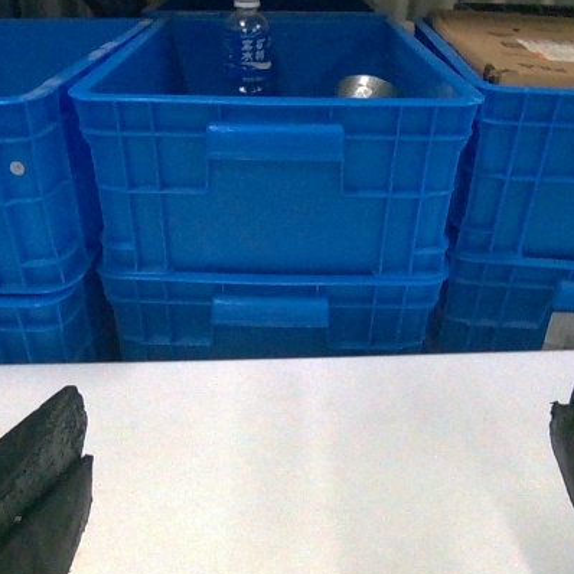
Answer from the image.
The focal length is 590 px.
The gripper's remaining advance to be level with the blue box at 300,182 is 36.1 centimetres.
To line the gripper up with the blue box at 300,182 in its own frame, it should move 1.2 centimetres right and 10.9 centimetres down.
